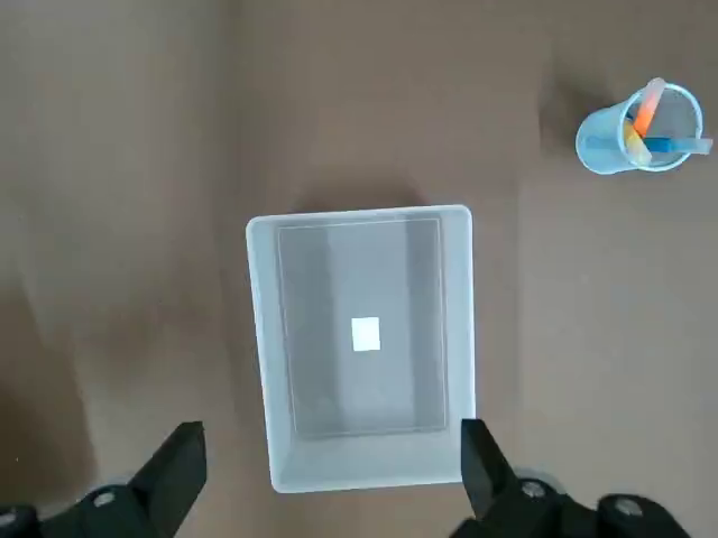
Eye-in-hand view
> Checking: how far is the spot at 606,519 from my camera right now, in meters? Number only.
0.090
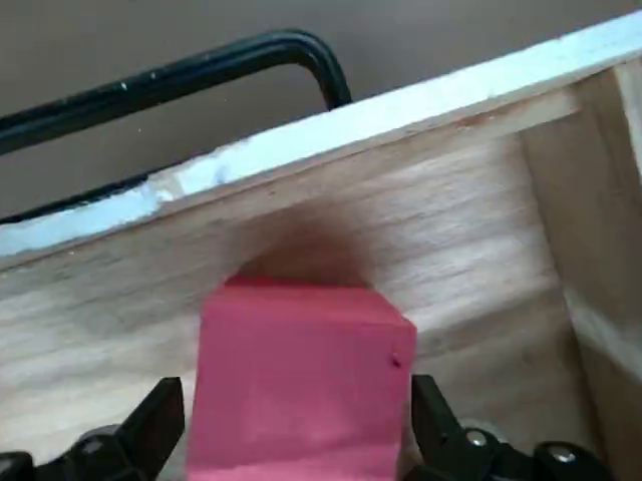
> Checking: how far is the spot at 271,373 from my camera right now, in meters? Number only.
0.116
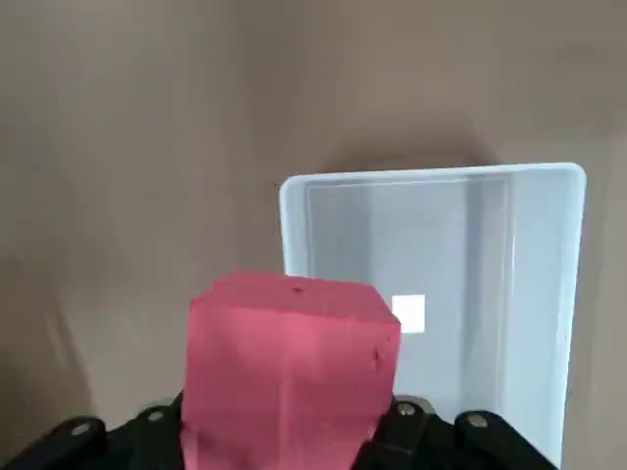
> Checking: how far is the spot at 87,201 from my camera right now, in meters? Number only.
0.417
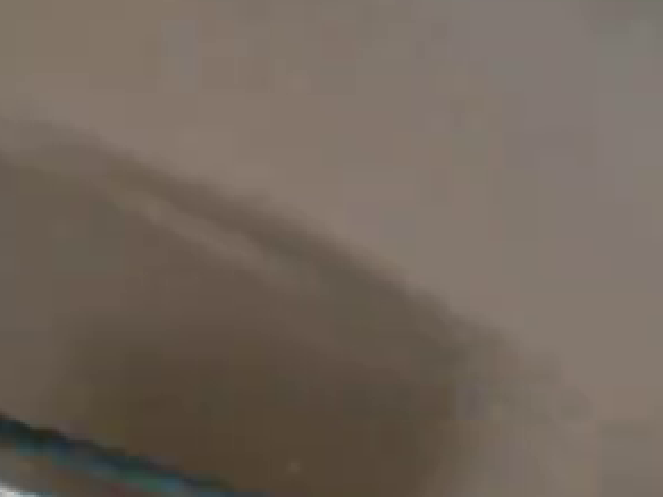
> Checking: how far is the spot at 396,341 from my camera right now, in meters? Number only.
0.441
